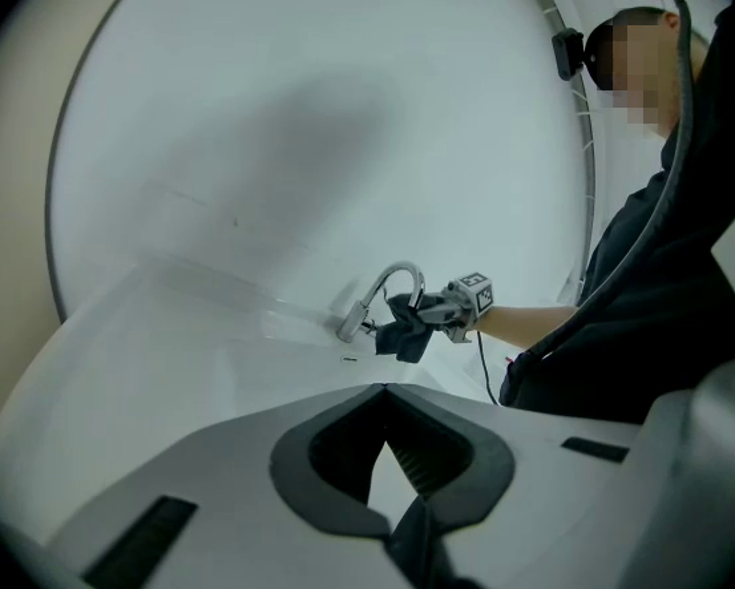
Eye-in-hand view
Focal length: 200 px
What's nearer the camera in this picture, the point at (233, 194) or the point at (398, 180)? point at (233, 194)
What's nearer the camera in this picture, the point at (407, 190) or the point at (247, 166)? point at (247, 166)
What's nearer the camera in this picture, the point at (208, 311) or the point at (364, 164)? point at (208, 311)
